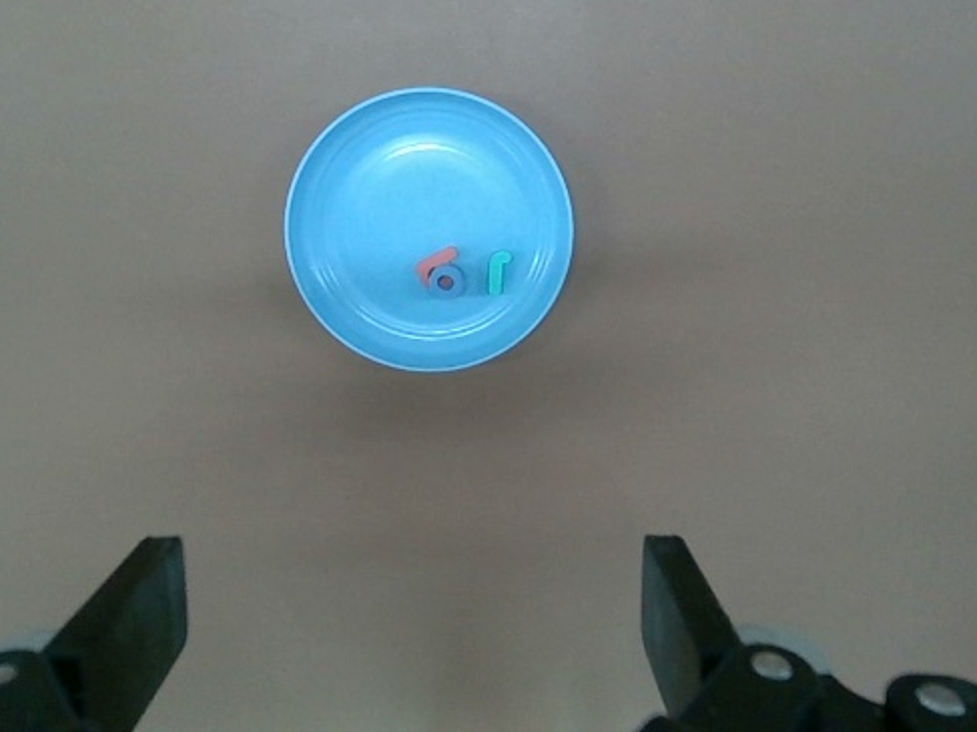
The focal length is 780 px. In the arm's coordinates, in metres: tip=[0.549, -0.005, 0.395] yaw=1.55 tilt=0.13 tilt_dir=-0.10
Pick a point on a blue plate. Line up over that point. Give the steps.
Blue plate: at (430, 229)
Where the gripper would land: (455, 225)
Offset right in the picture ≈ -0.018 m
Offset up in the picture ≈ -0.002 m
Picture right, in the arm's axes = (cos(yaw), sin(yaw)) = (cos(1.55), sin(1.55)) = (0.021, 1.000)
Picture up, in the arm's axes = (-sin(yaw), cos(yaw)) = (-1.000, 0.021)
Move = offset right · picture right + offset up · picture up = -0.018 · (0.021, 1.000) + (-0.002) · (-1.000, 0.021) = (0.002, -0.018) m
New position = tip + move = (0.549, -0.005) + (0.002, -0.018) = (0.551, -0.023) m
Length of the move = √(0.002² + (-0.018)²) = 0.018 m
Already lined up (within 0.02 m)? 0.018 < 0.02, so yes
